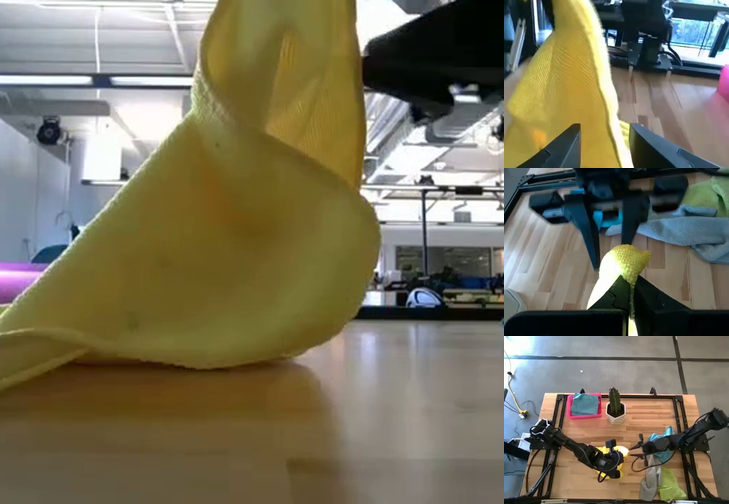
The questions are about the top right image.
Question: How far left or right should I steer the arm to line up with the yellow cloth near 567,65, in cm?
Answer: left by 2.5 centimeters

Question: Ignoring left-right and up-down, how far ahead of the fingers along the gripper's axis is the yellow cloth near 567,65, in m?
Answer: ~0.044 meters

